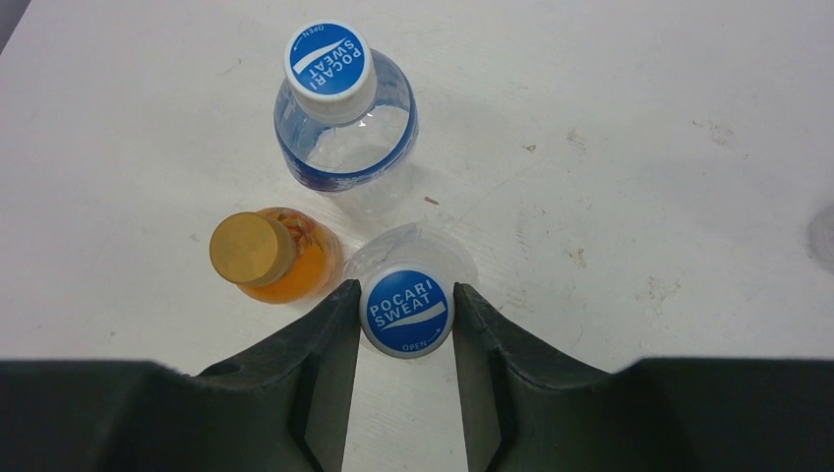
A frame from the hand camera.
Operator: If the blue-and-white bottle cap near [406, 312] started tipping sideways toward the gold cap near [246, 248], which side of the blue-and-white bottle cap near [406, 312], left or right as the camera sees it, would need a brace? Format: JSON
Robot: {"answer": "left"}
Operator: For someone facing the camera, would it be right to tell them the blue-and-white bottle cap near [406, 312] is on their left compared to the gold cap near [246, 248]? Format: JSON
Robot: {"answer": "yes"}
